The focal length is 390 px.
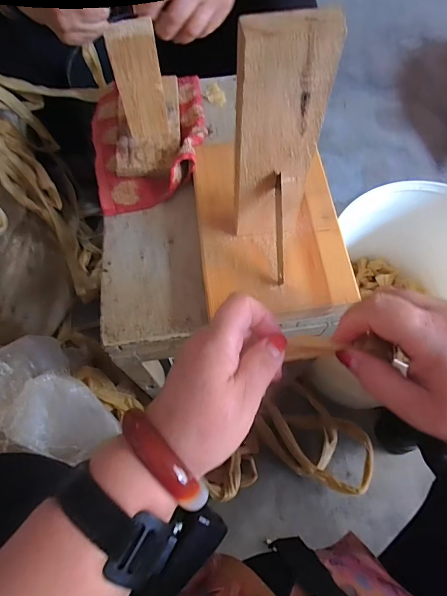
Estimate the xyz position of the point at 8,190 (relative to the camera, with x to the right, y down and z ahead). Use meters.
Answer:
(-0.328, -0.164, 0.593)

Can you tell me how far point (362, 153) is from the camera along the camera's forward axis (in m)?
1.068

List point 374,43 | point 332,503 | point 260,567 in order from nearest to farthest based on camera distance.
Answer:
point 260,567
point 332,503
point 374,43

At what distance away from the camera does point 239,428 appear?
229 millimetres

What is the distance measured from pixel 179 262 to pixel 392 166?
34.60 inches

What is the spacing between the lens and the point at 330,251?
376mm

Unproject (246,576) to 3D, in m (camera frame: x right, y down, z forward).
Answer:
(0.019, 0.238, 0.333)

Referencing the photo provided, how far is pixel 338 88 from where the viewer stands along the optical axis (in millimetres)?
1170

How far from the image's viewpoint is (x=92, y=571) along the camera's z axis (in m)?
0.194

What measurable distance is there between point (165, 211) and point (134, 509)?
30.7 cm

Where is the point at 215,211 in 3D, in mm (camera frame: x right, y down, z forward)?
(-9, -88, 399)

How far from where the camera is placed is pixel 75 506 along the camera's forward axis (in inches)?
8.11

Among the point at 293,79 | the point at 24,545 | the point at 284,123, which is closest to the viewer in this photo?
the point at 24,545

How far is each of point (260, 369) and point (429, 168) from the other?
1.036m

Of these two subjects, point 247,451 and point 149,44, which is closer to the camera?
point 149,44

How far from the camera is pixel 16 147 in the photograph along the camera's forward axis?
0.611 m

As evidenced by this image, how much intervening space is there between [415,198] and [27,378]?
1.897 feet

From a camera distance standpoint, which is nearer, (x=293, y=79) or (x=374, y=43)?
(x=293, y=79)

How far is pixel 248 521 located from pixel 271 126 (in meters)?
0.688

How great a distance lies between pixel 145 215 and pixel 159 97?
0.123m

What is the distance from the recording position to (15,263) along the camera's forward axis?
2.258 feet

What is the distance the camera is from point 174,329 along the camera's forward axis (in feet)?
1.223
